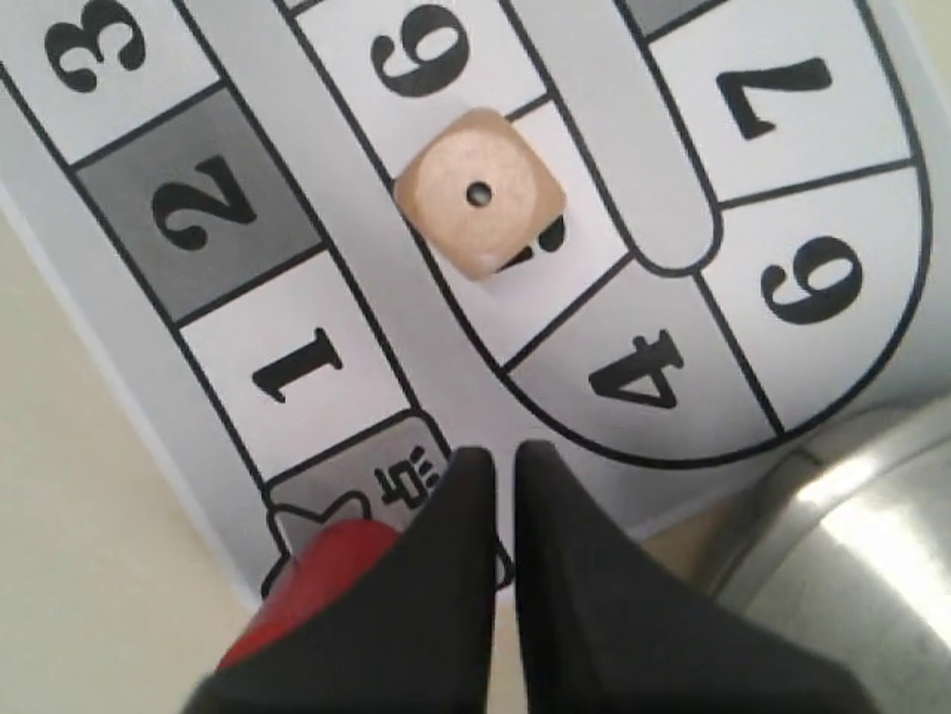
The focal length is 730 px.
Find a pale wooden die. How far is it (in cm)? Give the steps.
Pixel: (477, 192)
Opposite edges: (433, 142), (525, 247)
Size in pixels = sqrt((525 - 433)^2 + (247 - 142)^2) = 140 px
True size: about 2.9 cm
Distance from the camera = focal length * true size / size in pixels = 730 * 2.9 / 140 = 15.1 cm
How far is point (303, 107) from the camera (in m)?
0.181
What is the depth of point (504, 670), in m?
0.197
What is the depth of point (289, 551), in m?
0.195
